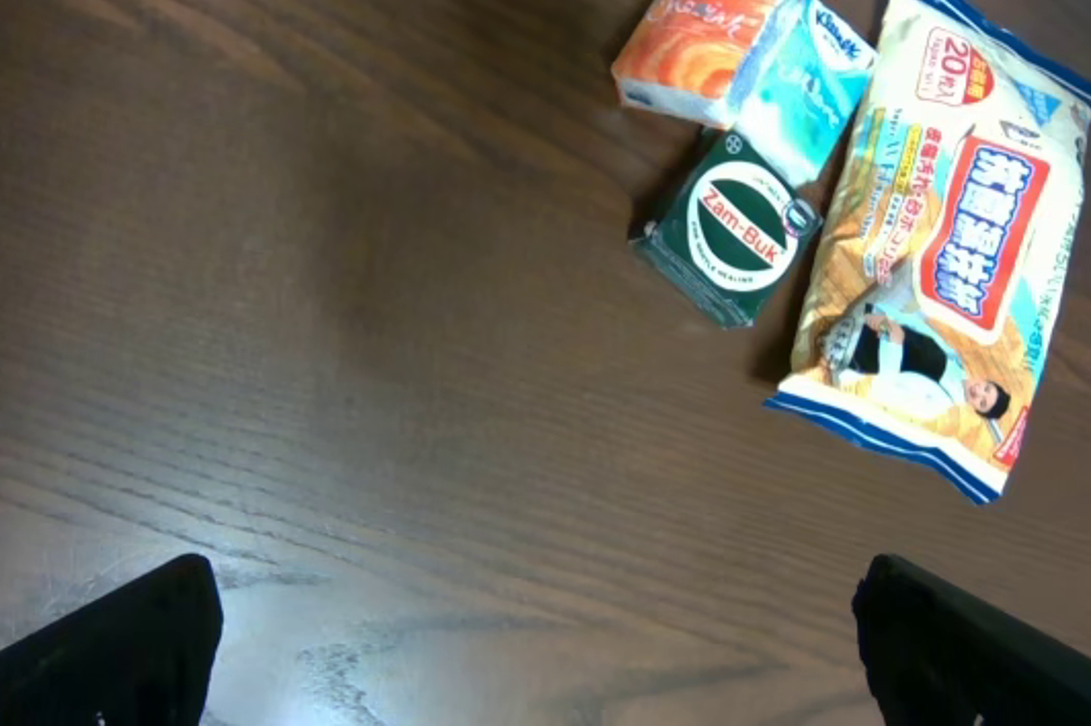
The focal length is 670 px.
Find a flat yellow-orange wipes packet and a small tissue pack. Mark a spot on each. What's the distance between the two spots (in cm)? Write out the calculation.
Flat yellow-orange wipes packet: pixel (948, 216), depth ~ 30.1 cm
Small tissue pack: pixel (692, 48), depth ~ 26.1 cm
Offset in the image plane ~ 13.9 cm
Depth offset = 30.1 - 26.1 = 4.0 cm
Distance = sqrt(offset in the image plane**2 + depth offset**2) = sqrt(13.9**2 + 4.0**2) = 14.5 cm
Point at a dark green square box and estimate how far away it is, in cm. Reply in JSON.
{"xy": [733, 232], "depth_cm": 28.5}
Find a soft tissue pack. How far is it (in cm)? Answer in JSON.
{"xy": [798, 81], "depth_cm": 28.7}
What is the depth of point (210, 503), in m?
0.25
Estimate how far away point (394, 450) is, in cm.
27.1
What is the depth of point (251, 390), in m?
0.26
